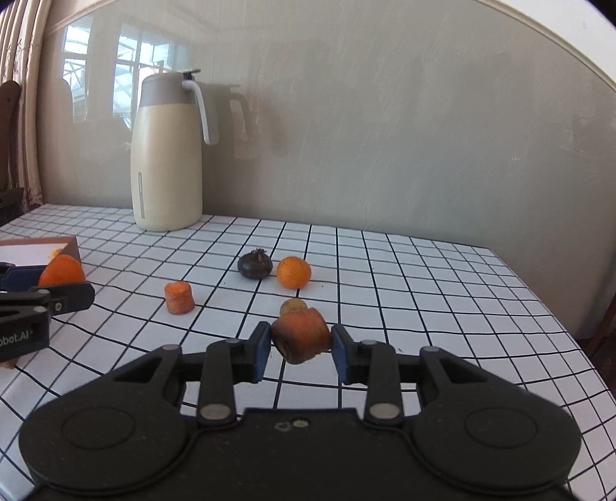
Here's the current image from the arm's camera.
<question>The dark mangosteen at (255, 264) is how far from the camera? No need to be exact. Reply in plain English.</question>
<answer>The dark mangosteen at (255, 264) sits 342 millimetres from the camera.</answer>
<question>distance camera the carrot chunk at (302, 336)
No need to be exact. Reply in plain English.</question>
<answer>Relative to the camera, the carrot chunk at (302, 336) sits at a depth of 133 millimetres.</answer>
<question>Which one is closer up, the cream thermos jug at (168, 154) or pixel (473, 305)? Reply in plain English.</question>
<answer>Of the cream thermos jug at (168, 154) and pixel (473, 305), the one in front from the camera's view is pixel (473, 305).</answer>
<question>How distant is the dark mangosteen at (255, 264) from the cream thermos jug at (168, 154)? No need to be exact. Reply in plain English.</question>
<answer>The segment joining the cream thermos jug at (168, 154) and the dark mangosteen at (255, 264) has a length of 245 millimetres.</answer>
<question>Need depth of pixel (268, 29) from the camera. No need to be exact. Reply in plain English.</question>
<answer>In this image, the depth of pixel (268, 29) is roughly 411 millimetres.</answer>
